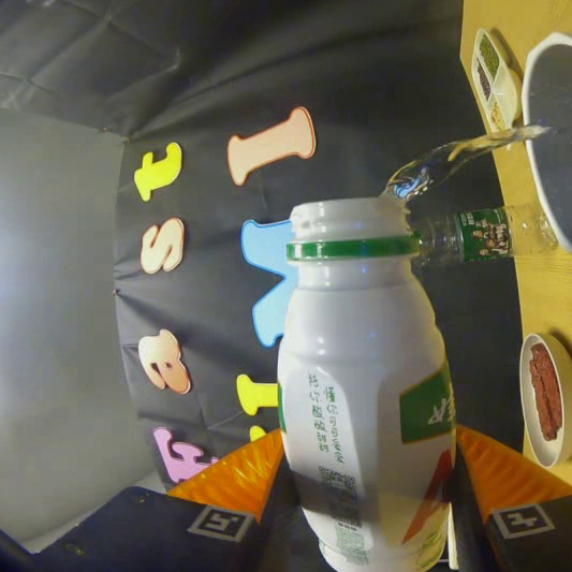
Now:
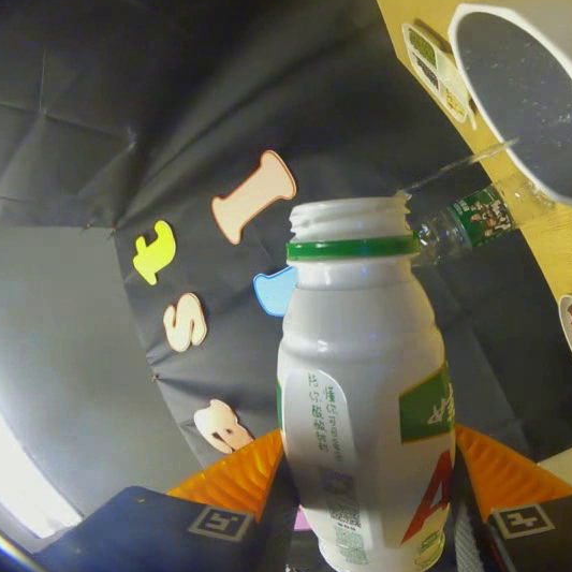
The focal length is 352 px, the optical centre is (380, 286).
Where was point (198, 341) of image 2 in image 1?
[169, 268]
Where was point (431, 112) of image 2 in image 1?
[471, 118]
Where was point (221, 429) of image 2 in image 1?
[161, 361]
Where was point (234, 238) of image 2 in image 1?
[238, 179]
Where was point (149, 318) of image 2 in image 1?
[130, 232]
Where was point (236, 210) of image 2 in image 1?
[250, 154]
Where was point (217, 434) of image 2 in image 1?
[156, 365]
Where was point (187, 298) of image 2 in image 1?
[173, 223]
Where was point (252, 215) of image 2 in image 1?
[264, 162]
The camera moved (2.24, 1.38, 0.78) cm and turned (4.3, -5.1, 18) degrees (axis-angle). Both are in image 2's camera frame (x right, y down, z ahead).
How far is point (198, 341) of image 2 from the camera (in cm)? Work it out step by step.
In image 1: (169, 268)
Lens distortion: too large to triangulate
Depth ~ 96.1 cm
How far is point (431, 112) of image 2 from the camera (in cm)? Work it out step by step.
In image 1: (471, 118)
Lens distortion: too large to triangulate
Depth ~ 71.2 cm
